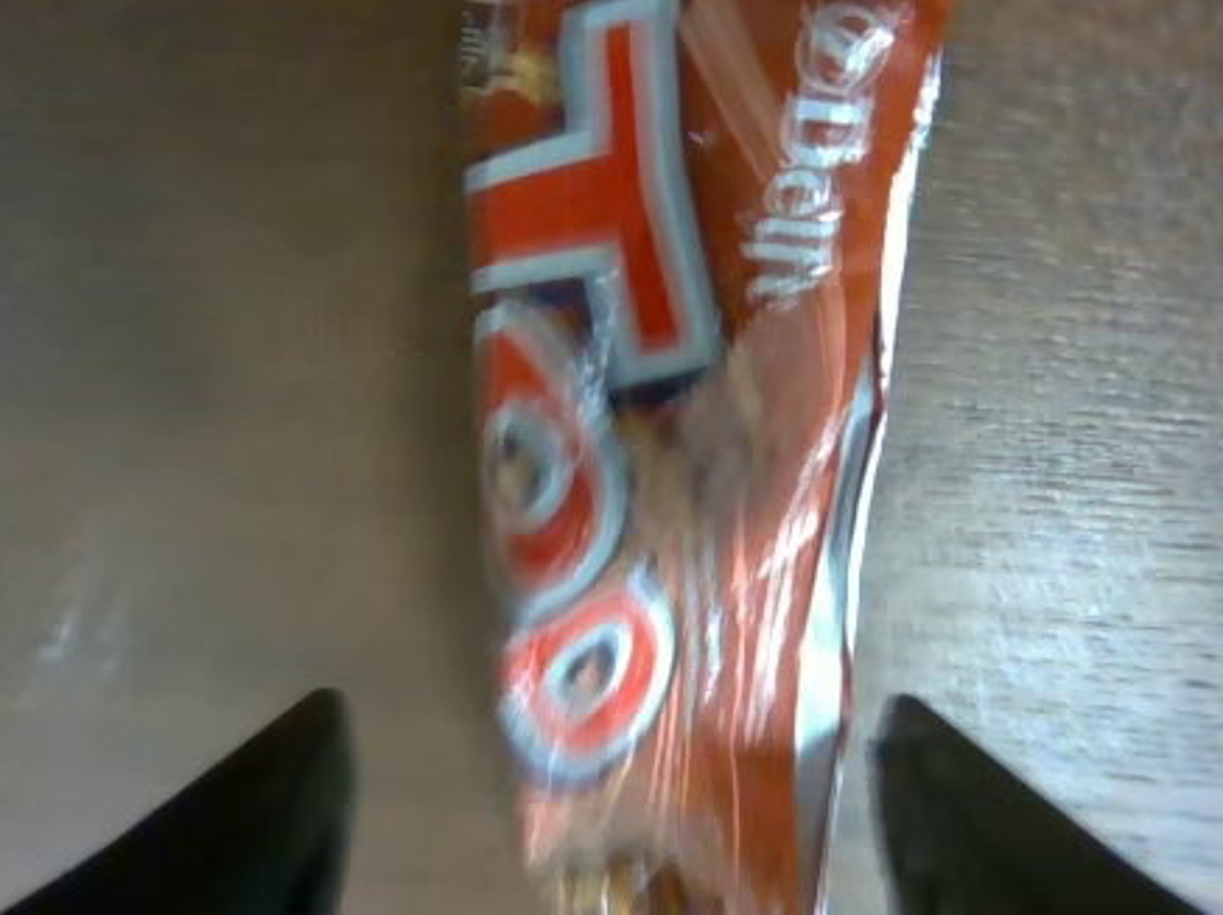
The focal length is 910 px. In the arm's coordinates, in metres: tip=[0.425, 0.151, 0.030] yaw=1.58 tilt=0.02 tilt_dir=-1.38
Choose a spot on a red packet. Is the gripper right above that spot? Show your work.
Red packet: pixel (695, 60)
Going straight down, the gripper lands at: (608, 734)
Offset right in the image ≈ 0.007 m
Offset up in the image ≈ 0.066 m
Image right, in the arm's axes = (cos(yaw), sin(yaw)) = (cos(1.58), sin(1.58)) = (-0.009, 1.000)
Image up, in the arm's axes = (-sin(yaw), cos(yaw)) = (-1.000, -0.009)
Move = offset right · image right + offset up · image up = 0.007 · (-0.009, 1.000) + 0.066 · (-1.000, -0.009) = (-0.066, 0.006) m
Goal = tip + move = (0.425, 0.151) + (-0.066, 0.006) = (0.359, 0.157) m
Length of the move = √((-0.066)² + 0.006²) = 0.066 m
Lined up (within 0.02 m)? 0.066 ≥ 0.02, so no
